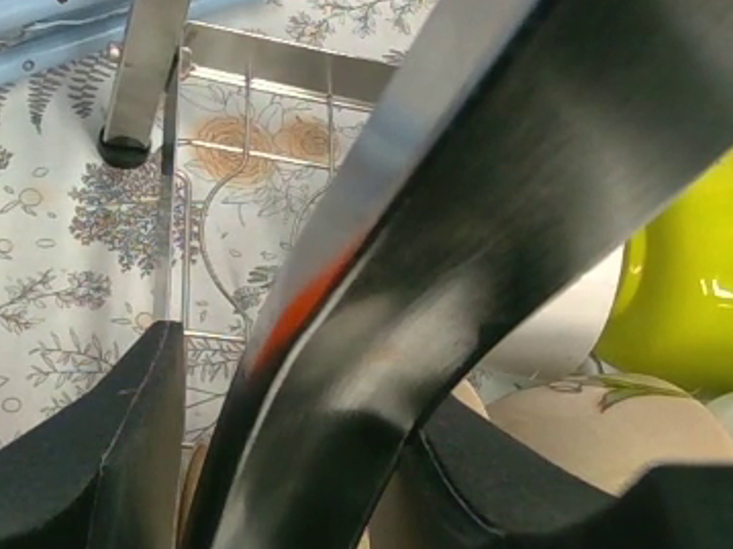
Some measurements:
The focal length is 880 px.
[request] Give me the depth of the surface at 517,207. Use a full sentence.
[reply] The surface at 517,207 is at a depth of 71 mm.
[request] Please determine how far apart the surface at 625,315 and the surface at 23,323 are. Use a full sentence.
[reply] The surface at 23,323 lies at a distance from the surface at 625,315 of about 225 mm.
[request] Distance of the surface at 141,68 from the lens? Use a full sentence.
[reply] The surface at 141,68 is at a depth of 328 mm.
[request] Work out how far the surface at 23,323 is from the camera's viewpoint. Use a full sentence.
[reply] The estimated depth of the surface at 23,323 from the camera is 333 mm.
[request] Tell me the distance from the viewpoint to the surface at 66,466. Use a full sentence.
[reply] The estimated depth of the surface at 66,466 from the camera is 83 mm.
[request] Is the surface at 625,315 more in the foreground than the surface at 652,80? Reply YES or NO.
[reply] NO.
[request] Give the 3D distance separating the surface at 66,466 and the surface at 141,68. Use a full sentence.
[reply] The surface at 66,466 and the surface at 141,68 are 270 mm apart.
